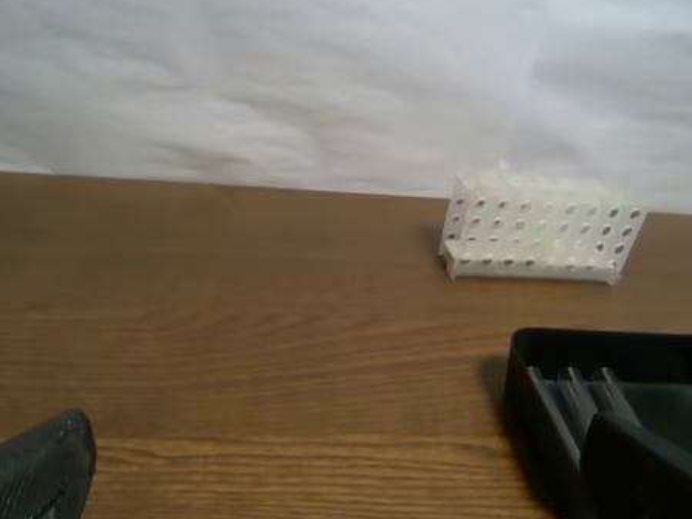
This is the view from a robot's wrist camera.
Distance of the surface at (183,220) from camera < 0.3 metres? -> no
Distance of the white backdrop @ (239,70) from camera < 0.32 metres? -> no
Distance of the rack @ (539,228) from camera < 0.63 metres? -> yes
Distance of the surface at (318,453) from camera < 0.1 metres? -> no
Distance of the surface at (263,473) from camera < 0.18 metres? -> no
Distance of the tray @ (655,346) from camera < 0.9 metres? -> yes
